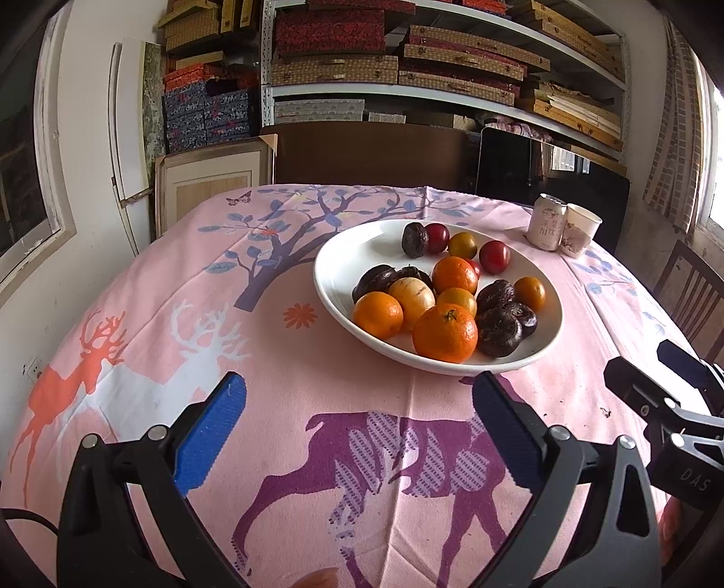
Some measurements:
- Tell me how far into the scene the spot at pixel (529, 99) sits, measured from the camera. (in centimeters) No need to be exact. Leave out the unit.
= 82
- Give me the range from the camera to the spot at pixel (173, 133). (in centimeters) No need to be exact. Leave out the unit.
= 101
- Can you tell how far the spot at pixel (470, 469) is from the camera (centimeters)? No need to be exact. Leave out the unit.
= 14
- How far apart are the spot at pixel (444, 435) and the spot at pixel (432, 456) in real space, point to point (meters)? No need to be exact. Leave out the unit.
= 0.02
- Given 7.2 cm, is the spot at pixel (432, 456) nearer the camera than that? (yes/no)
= No
